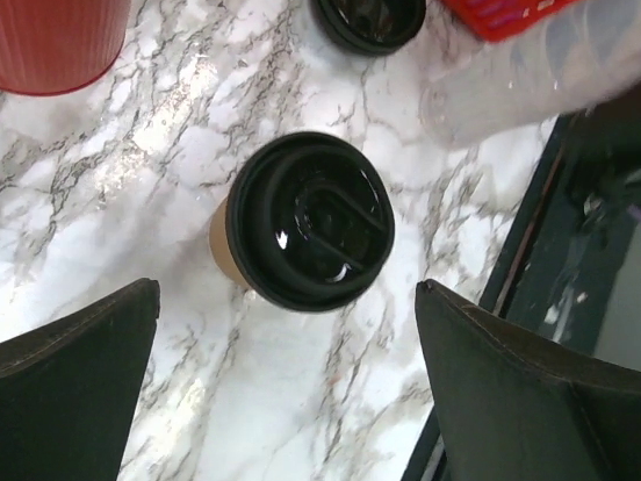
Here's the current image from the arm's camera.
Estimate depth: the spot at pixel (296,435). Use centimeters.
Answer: Estimated at 30.6 centimeters.
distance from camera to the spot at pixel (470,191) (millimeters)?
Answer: The depth is 410 millimeters.
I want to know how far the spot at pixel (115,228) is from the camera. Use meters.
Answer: It's about 0.264 meters away.
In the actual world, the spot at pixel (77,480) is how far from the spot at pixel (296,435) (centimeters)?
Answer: 22.7 centimeters
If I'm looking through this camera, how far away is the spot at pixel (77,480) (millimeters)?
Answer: Looks like 96 millimeters.
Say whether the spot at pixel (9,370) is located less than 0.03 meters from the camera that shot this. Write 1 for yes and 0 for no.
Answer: 0
